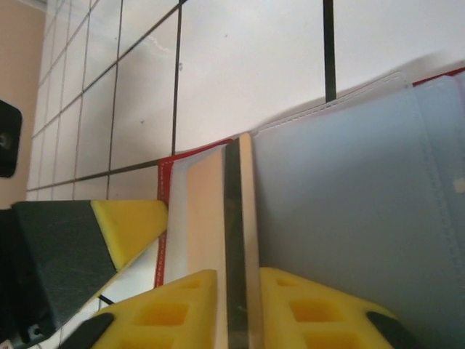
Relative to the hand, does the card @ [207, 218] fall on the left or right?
Left.
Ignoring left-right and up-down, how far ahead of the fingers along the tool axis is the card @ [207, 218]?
3.7cm.
